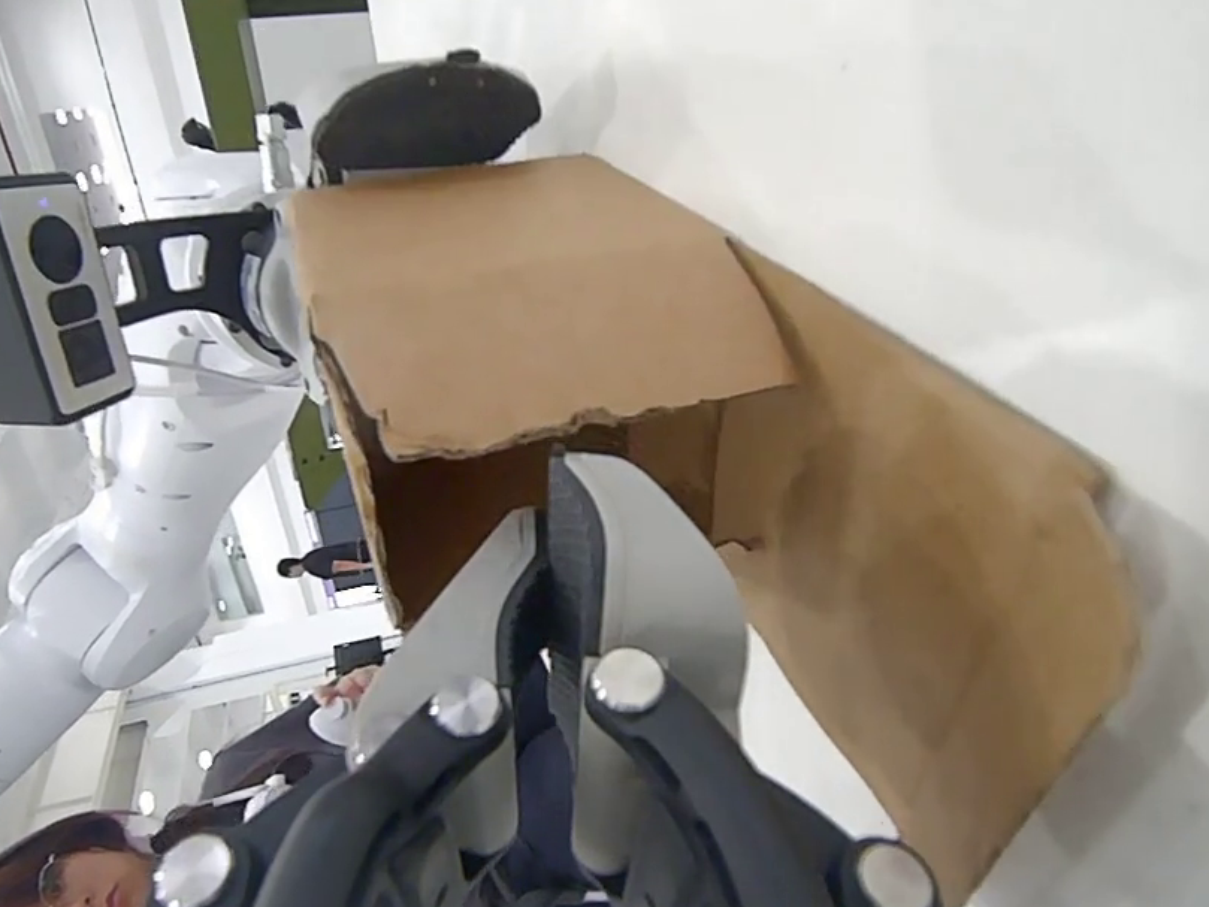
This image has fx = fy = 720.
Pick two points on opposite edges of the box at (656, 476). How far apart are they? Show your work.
Physical size ≈ 14.0 cm
Endpoints: (300, 284), (1101, 716)
Size in the image = √((1101 − 300)² + (716 − 284)²) = 910 px
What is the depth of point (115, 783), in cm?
508.4
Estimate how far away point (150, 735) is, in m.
5.509
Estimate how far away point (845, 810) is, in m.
0.141
